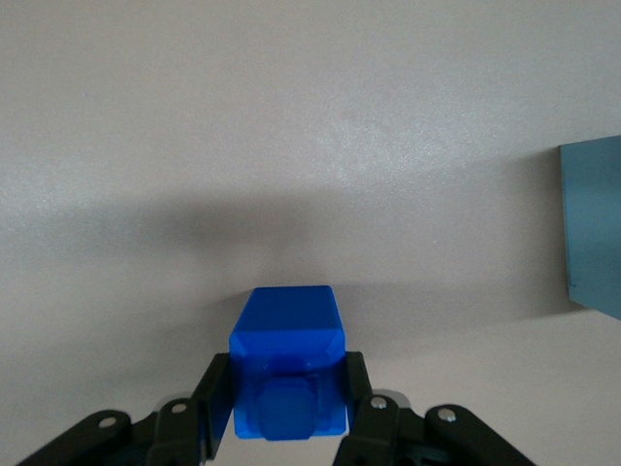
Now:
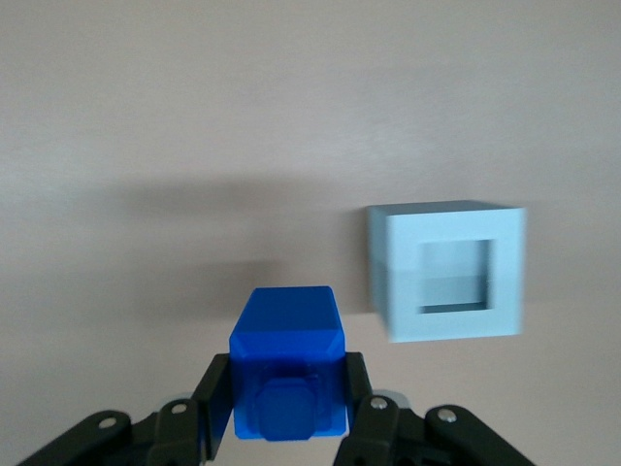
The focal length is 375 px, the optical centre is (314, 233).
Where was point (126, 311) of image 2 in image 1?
[202, 344]
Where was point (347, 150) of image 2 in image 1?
[529, 61]
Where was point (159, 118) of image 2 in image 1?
[236, 35]
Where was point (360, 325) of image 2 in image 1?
[557, 332]
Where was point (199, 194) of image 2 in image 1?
[304, 150]
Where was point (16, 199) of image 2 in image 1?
[21, 184]
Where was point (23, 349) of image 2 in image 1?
[49, 416]
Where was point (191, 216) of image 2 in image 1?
[294, 187]
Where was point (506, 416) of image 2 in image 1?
out of view
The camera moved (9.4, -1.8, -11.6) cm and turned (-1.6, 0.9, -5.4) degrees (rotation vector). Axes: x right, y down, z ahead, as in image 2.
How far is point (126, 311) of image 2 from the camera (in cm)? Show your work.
Same point in image 1: (202, 344)
Lens distortion: small
With the camera's turn undone = (202, 344) rotated by (1.6, -0.9, 5.4) degrees = (187, 322)
Disparity in x = 187 - 126 = 61 px
Pixels from centre = 187 - 314 = -127 px
Depth = (focal length * move right - pixels from centre * move ahead) / disparity = (375 * 9.4 - (-127) * (-11.6)) / 61 = (3525 - 1473.2) / 61 = 2051.8 / 61 = 33.6 cm
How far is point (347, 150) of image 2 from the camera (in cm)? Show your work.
Same point in image 1: (529, 61)
Lens distortion: small
With the camera's turn undone = (529, 61) rotated by (1.6, -0.9, 5.4) degrees = (540, 71)
Disparity in x = 540 - 347 = 193 px
Pixels from centre = 540 - 314 = 226 px
Depth = (focal length * move right - pixels from centre * move ahead) / disparity = (375 * 9.4 - 226 * (-11.6)) / 193 = (3525 - (-2621.6)) / 193 = 6146.6 / 193 = 31.8 cm
